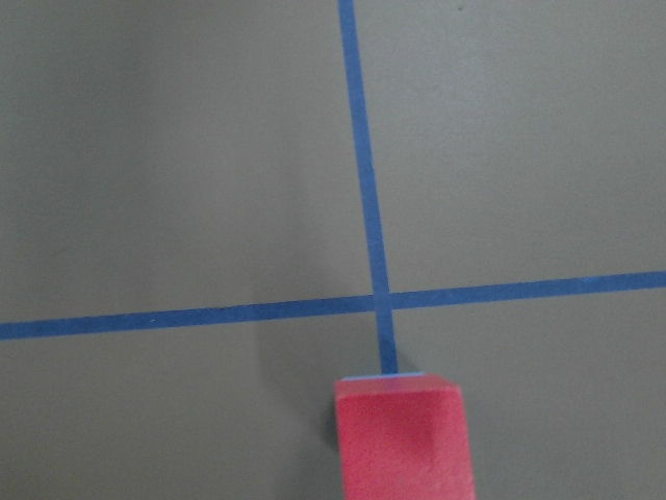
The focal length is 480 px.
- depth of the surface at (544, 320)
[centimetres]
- It's roughly 30.9 centimetres from the lens.
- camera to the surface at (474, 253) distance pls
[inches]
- 12.4 inches, roughly.
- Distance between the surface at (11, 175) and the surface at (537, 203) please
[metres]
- ~0.344 metres
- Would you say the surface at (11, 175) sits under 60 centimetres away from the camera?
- yep
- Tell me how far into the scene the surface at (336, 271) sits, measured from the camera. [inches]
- 12.2 inches.
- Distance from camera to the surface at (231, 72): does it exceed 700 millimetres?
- nope
